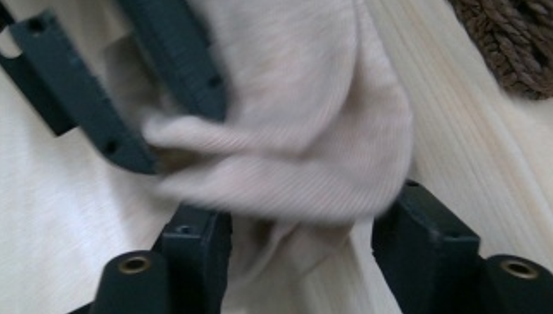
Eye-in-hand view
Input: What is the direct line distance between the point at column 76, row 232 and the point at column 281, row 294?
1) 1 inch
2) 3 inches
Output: 2) 3 inches
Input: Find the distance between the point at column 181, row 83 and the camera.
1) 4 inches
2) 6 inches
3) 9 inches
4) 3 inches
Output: 4) 3 inches
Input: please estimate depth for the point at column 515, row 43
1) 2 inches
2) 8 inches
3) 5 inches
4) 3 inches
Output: 3) 5 inches
